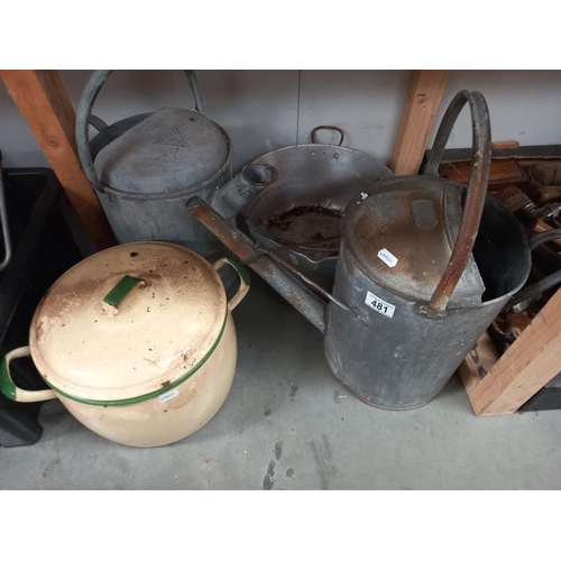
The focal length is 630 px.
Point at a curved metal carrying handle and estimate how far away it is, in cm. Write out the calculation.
Position in the image: (474, 189)
Edge pixels: (440, 314), (474, 92)
Apparent size = √((474 - 440)² + (314 - 92)²) = 225 px
Physical size ≈ 27.1 cm
Distance from the camera = focal length · physical size / apparent size = 630 · 27.1 / 225 = 75.9 cm
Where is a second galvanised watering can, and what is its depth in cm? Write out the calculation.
Position in the image: (406, 273)
Edge pixels: (325, 353), (490, 145)
Apparent size = √((490 - 325)² + (353 - 145)²) = 265 px
Physical size ≈ 39.3 cm
Distance from the camera = focal length · physical size / apparent size = 630 · 39.3 / 265 = 93.4 cm
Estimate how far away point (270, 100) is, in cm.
128.1
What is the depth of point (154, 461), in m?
1.119
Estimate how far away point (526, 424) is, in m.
1.159
